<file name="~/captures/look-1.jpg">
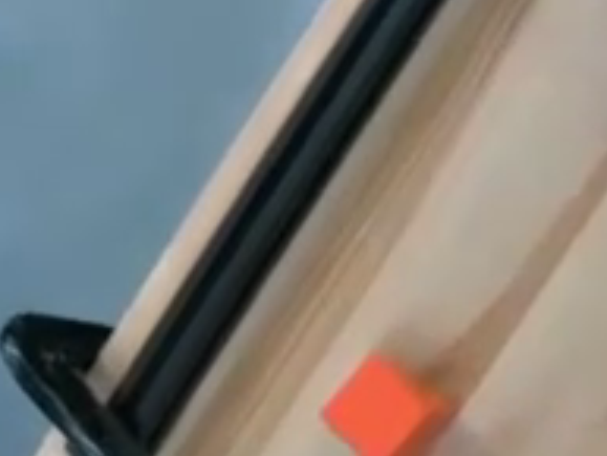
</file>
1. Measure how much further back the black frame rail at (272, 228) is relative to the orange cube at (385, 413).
2 inches
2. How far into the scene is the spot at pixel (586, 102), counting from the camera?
15 inches
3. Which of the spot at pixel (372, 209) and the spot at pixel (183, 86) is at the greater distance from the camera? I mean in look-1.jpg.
The spot at pixel (183, 86)
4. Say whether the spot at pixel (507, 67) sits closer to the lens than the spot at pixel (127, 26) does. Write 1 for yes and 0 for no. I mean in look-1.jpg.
1
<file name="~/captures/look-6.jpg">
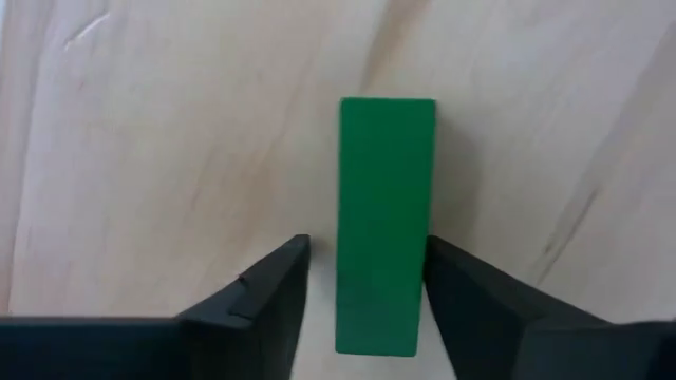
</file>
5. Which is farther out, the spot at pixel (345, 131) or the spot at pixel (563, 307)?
The spot at pixel (345, 131)
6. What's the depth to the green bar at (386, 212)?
3 inches
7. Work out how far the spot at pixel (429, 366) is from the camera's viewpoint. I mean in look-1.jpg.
15 inches
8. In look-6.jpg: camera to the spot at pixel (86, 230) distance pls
5 inches
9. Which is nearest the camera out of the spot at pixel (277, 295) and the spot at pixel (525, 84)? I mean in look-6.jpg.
The spot at pixel (277, 295)
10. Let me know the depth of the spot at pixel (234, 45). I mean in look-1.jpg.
59 inches
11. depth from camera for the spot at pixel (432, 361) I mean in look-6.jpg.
5 inches
